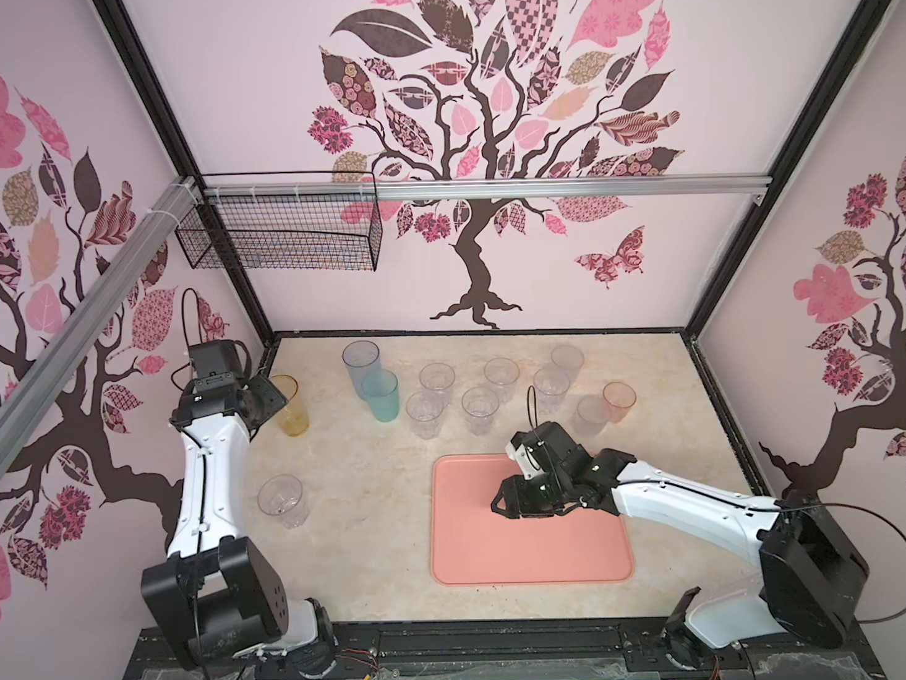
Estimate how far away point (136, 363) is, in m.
0.779
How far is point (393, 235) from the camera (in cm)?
105.3
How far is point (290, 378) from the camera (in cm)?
95.8
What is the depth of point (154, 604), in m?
0.397
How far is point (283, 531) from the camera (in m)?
0.892
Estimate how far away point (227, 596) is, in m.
0.447
